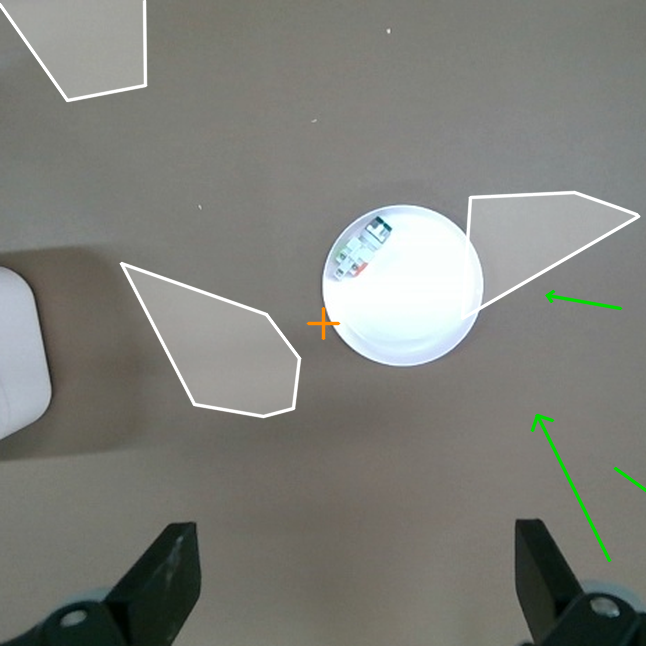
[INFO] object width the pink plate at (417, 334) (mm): 186
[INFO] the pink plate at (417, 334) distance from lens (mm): 636
